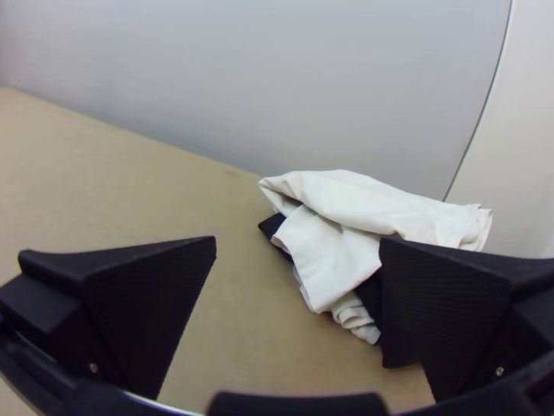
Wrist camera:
Q: Does the spot at (198, 89) or the spot at (315, 273) sit farther from the camera?
A: the spot at (198, 89)
Q: Compute the norm of the vector from the spot at (198, 89) to the spot at (248, 250). Roughly is fine. Don't use digits.
A: forty centimetres
Q: The spot at (498, 101) vs the spot at (248, 250), which is nearer the lens?
A: the spot at (248, 250)
Q: Tell me the distance from the camera to the spot at (382, 231). Roughly is fine. Don't use digits.
A: twenty-three centimetres
Q: What's the as-the-crow-flies distance from the spot at (315, 273) to the spot at (190, 381)? Roughly is fine. Don't use digits.
A: seventeen centimetres
Q: Work out whether the spot at (408, 378) or the spot at (190, 381) is the more distant one.
A: the spot at (408, 378)
